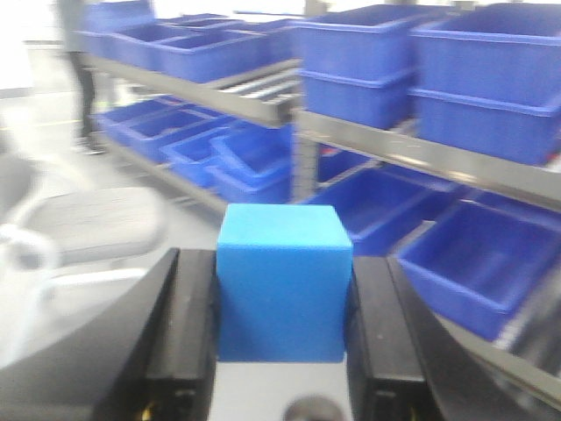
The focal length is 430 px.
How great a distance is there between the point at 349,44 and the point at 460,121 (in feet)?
1.159

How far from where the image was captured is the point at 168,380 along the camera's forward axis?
76 millimetres

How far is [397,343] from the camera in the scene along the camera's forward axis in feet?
0.267

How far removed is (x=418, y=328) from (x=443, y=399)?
2.0cm

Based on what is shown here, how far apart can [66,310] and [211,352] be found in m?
2.235

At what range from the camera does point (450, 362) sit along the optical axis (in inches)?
2.97

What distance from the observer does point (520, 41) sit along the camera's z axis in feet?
2.952

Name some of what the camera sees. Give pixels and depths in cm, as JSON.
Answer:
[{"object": "blue block", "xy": [283, 281], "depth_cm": 10.4}]

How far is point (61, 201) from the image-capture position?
1721 mm

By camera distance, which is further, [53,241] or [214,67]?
[214,67]

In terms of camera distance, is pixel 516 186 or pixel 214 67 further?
pixel 214 67

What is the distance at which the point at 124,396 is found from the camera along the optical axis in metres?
0.066

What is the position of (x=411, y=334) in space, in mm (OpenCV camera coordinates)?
(26, 27, 83)

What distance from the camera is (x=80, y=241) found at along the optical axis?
1.483 meters

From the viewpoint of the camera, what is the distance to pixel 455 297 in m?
1.237

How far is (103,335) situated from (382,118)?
1209 mm

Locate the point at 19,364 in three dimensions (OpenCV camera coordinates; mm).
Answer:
(-39, 26, 67)
